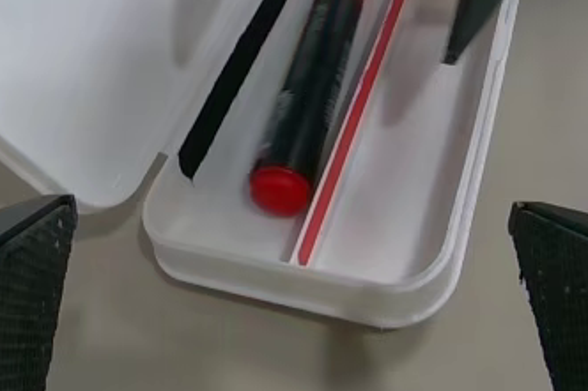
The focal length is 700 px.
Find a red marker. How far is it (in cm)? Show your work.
Position in the image: (312, 78)
Endpoints: (287, 75), (340, 89)
Span in the image = √((340 − 287)² + (89 − 75)²) = 55 px
Physical span ≈ 1.8 cm
Depth = focal length × physical span ÷ span in the image = 700 × 1.8 ÷ 55 = 22.9 cm
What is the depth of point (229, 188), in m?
0.22
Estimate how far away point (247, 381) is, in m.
0.18
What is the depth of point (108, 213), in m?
0.23
